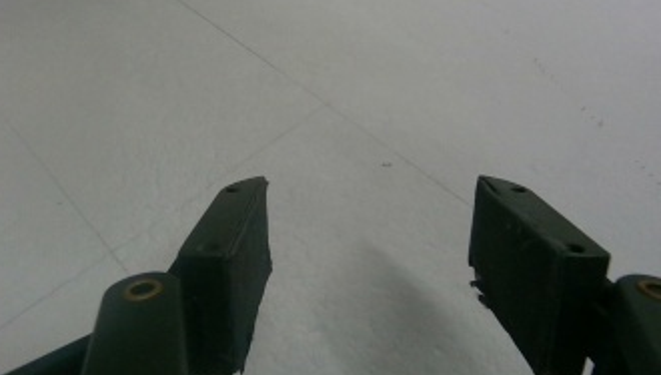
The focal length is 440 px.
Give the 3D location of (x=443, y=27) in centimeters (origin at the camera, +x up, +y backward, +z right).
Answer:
(7.6, -20.6, 5.4)

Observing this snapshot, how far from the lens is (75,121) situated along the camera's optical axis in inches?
6.41

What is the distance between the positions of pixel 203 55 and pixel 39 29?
0.078 m

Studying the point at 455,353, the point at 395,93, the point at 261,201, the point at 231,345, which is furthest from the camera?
the point at 395,93

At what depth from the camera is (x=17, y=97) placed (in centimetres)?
16.9

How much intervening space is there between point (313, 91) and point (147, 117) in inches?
2.55

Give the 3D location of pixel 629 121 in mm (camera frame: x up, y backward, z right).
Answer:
(27, -173, 120)

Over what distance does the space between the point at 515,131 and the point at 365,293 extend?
90 mm

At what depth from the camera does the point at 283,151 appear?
15.7 cm

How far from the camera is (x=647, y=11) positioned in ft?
0.723

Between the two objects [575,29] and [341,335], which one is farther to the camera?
[575,29]

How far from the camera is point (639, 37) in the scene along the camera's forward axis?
207mm

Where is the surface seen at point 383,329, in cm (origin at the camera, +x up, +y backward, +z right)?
(-4.0, -12.1, 1.5)

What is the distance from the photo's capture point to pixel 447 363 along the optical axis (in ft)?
0.383

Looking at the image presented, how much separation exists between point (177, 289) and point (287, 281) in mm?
64

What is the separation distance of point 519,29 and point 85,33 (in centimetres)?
20.1

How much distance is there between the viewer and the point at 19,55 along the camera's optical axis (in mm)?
184

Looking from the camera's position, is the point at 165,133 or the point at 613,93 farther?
the point at 613,93

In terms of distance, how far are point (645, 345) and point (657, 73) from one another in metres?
0.187

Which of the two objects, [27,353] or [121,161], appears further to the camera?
[121,161]

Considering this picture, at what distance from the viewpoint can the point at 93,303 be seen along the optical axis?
12.3cm

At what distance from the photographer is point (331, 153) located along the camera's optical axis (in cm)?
15.8

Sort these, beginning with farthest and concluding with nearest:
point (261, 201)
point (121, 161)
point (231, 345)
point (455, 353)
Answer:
point (121, 161), point (455, 353), point (261, 201), point (231, 345)
